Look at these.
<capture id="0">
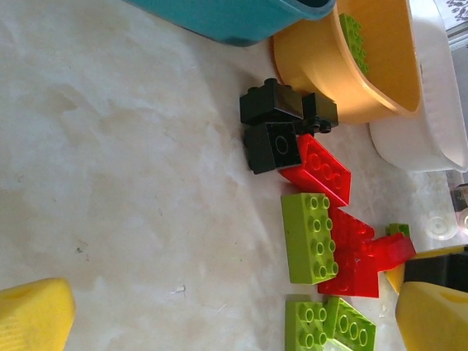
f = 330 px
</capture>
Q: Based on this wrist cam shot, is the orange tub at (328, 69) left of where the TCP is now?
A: no
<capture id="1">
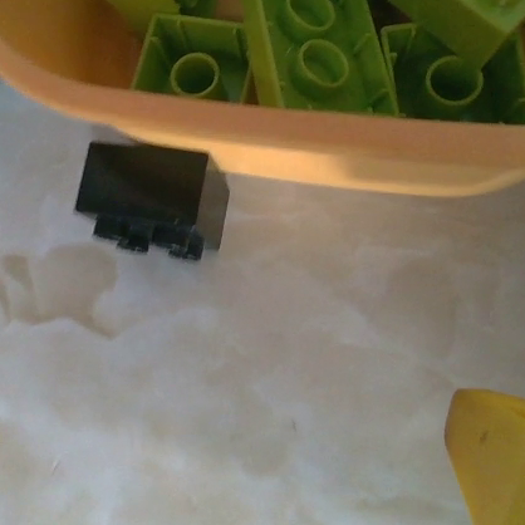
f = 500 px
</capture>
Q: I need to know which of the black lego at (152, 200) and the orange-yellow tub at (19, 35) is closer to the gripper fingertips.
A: the black lego
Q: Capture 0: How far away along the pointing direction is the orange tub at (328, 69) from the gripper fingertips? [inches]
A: 6.8 inches
